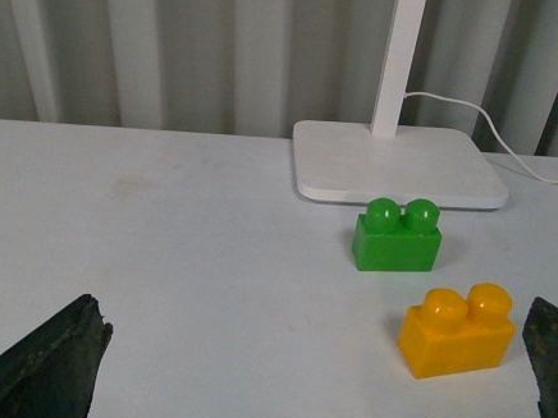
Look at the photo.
The spot at pixel (522, 274) is less than 200mm from camera, true? True or false?
False.

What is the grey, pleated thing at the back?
It is a curtain.

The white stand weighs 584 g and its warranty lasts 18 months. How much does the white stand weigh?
584 g

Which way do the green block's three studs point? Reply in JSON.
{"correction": "The green block has two studs, not three", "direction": "up"}

please estimate depth for the yellow block near (456, 331)
Measure in millimeters. Reply in plain English.
Estimated at 321mm.

What's the camera depth reading for the spot at pixel (72, 220)? Measure in millimeters. Reply in plain English.
Around 465mm.

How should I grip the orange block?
Close the gripper on two opposite flat sides, below the rounded studs, and lift it straight up.

